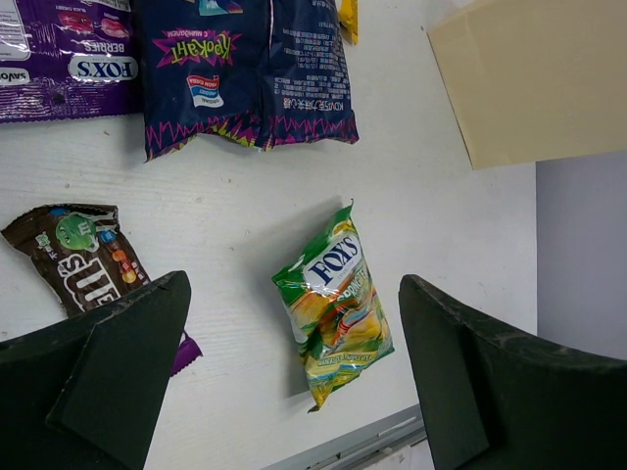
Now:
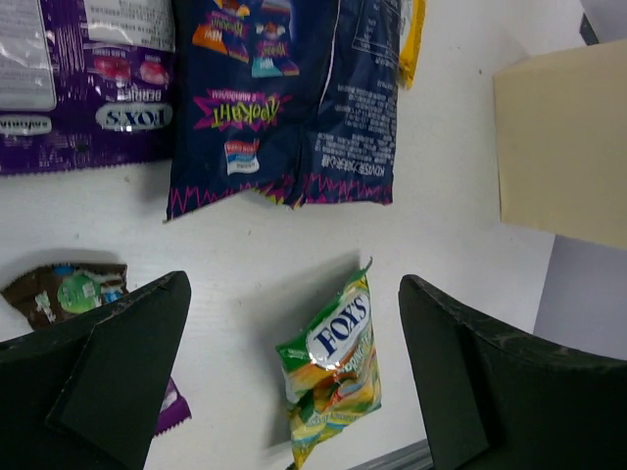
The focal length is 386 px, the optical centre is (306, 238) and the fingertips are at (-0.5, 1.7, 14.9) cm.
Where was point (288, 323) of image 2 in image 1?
[282, 265]
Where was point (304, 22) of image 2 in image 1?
out of view
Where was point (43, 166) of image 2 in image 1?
[25, 117]
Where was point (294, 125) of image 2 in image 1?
[250, 68]
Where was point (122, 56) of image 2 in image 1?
[83, 11]
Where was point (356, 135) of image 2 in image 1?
[310, 76]
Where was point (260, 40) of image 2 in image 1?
out of view
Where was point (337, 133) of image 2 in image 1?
[292, 76]
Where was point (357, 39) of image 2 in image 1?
out of view
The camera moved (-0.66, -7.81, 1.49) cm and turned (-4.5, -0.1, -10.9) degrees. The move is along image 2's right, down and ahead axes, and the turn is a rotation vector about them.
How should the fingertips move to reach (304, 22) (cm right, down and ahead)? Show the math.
Same point in image 1: out of view, so can't triangulate
Depth ≈ 22.2 cm
Right of the camera ≈ -0.1 cm
Down from the camera ≈ -12.6 cm
From the fingertips = (right, down, depth) - fingertips = (-0.1, -12.6, 22.2) - (-0.5, 1.7, 14.9) = (0.4, -14.3, 7.3) cm
Would closing now pinch that exact spot? no
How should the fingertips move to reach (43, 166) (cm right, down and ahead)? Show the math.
Same point in image 1: (25, 117)
Lens distortion: small
With the camera's turn undone = (25, 117) rotated by (4.5, 0.1, 10.9) degrees = (48, 30)
Shift in y = 30 - 166 = -136 px
Pixels from centre = 30 - 238 = -208 px
Depth = (focal length × move down - pixels from centre × move ahead) / shift = (386 × (-7.81) - (-208) × 1.49) / (-136) = (-3014.66 - (-309.92)) / (-136) = -2704.74 / (-136) = 19.9 cm
Right of the camera ≈ -13.7 cm
Down from the camera ≈ -3.8 cm
From the fingertips = (right, down, depth) - fingertips = (-13.7, -3.8, 19.9) - (-0.5, 1.7, 14.9) = (-13.2, -5.5, 5.0) cm
Would closing now pinch that exact spot? no
